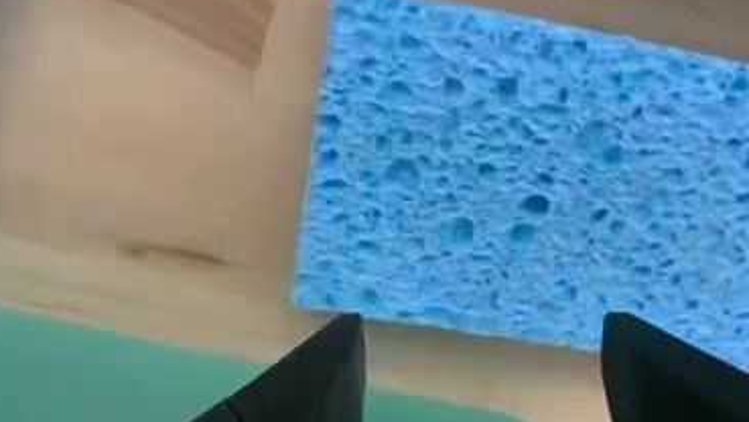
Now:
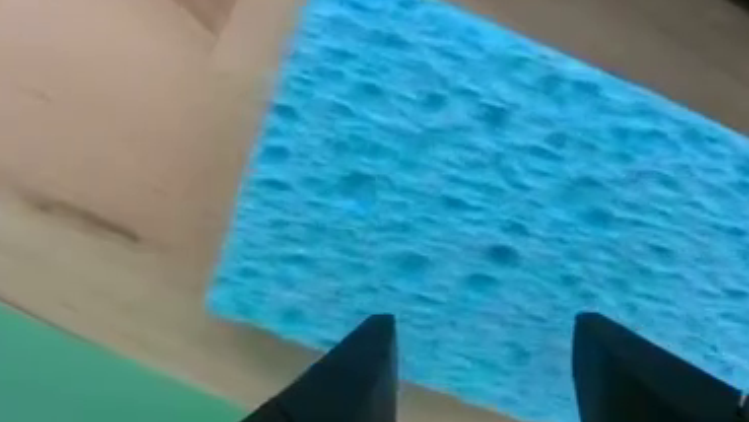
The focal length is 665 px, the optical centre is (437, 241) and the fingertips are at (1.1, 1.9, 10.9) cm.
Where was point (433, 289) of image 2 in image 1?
[483, 247]
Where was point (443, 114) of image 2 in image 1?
[461, 94]
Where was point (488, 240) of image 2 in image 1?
[521, 194]
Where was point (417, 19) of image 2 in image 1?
[423, 19]
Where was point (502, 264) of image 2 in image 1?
[537, 213]
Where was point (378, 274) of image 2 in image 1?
[433, 243]
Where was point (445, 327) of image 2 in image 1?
[500, 279]
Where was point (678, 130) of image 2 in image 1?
[663, 65]
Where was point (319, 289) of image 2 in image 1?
[385, 267]
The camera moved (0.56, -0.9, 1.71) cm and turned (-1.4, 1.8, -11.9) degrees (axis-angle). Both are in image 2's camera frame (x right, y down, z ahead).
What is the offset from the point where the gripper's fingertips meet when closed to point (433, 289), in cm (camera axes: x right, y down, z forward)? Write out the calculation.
Same point in image 1: (483, 247)
Lens distortion: small
Corrected for the turn = (483, 247) rotated by (1.4, -1.8, 11.9) degrees = (462, 238)
Disparity in y = 238 - 289 = -51 px
Pixels from centre = 238 - 241 = -3 px
Depth = (focal length * move down - pixels from centre * move ahead) / disparity = (665 * (-0.9) - (-3) * 1.71) / (-51) = (-598.5 - (-5.13)) / (-51) = -593.37 / (-51) = 11.6 cm
Right of the camera = (x - centre x) * depth / focal length = (433 - 437) * 11.6 / 665 = -0.1 cm
Down from the camera = (y - centre y) * depth / focal length = (289 - 241) * 11.6 / 665 = 0.8 cm
Offset = (right, down, depth) - fingertips = (-0.1, 0.8, 11.6) - (1.1, 1.9, 10.9) = (-1.2, -1.1, 0.7) cm
Between the fingers? maybe
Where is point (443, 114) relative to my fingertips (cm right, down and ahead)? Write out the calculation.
Same point in image 1: (461, 94)
Lens distortion: small
Corrected for the turn = (461, 94) rotated by (1.4, -1.8, 11.9) degrees = (472, 83)
Disparity in y = 83 - 114 = -31 px
Pixels from centre = 83 - 241 = -158 px
Depth = (focal length * move down - pixels from centre * move ahead) / disparity = (665 * (-0.9) - (-158) * 1.71) / (-31) = (-598.5 - (-270.18)) / (-31) = -328.32 / (-31) = 10.6 cm
Right of the camera = (x - centre x) * depth / focal length = (443 - 437) * 10.6 / 665 = 0.1 cm
Down from the camera = (y - centre y) * depth / focal length = (114 - 241) * 10.6 / 665 = -2.0 cm
Offset = (right, down, depth) - fingertips = (0.1, -2.0, 10.6) - (1.1, 1.9, 10.9) = (-1.0, -3.9, -0.3) cm
Between the fingers? no
